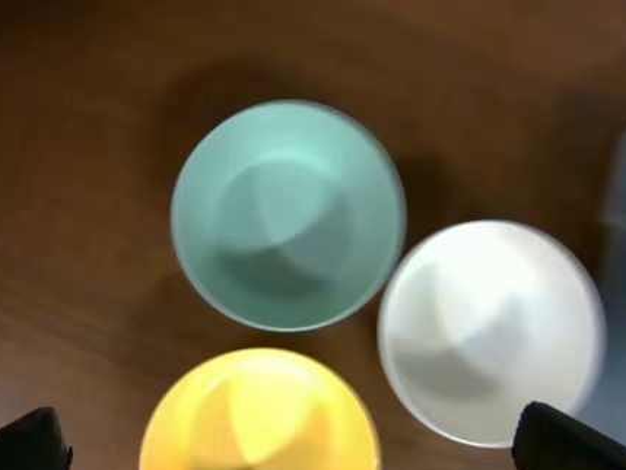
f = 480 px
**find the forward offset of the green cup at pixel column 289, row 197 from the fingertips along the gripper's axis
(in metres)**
The green cup at pixel column 289, row 197 is 0.210 m ahead.

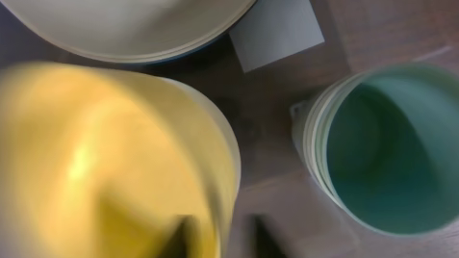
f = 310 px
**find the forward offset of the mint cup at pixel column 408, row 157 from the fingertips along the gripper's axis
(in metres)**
The mint cup at pixel column 408, row 157 is 0.088 m ahead.

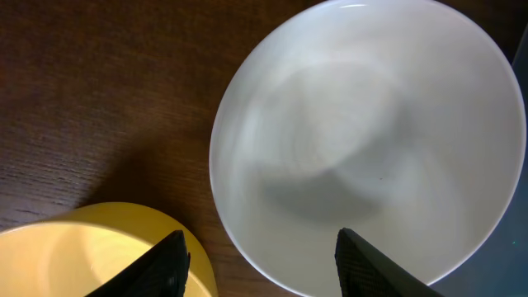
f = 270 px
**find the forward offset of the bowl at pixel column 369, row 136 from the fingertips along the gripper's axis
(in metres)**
The bowl at pixel column 369, row 136 is 0.064 m ahead.

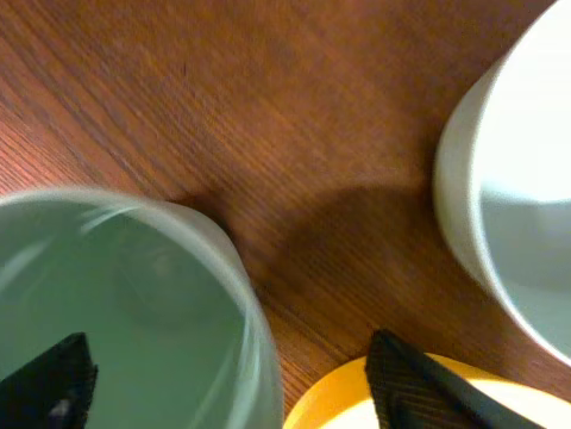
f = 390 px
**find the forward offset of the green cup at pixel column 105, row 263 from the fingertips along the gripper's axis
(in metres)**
The green cup at pixel column 105, row 263 is 0.053 m ahead.

